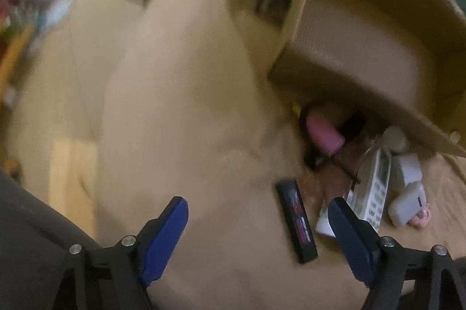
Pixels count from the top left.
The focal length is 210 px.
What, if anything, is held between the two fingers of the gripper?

Nothing

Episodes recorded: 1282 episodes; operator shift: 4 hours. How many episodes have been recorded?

A total of 1282 episodes have been recorded.

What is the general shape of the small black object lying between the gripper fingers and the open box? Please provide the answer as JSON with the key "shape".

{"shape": "rectangular"}

How wide is the black flat bar at 296,219 where the fingers would close on it? (in centimeters) Leave out the unit.

2.0

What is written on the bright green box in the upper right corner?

The box is brown, not green.

